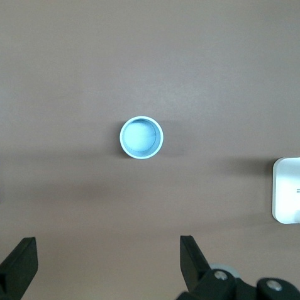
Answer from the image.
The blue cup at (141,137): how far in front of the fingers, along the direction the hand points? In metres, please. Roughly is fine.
To be level with the blue cup at (141,137), the gripper must still advance 0.43 m.
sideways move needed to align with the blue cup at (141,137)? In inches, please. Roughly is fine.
The sideways correction needed to align the end effector with the blue cup at (141,137) is 2 in to the right.
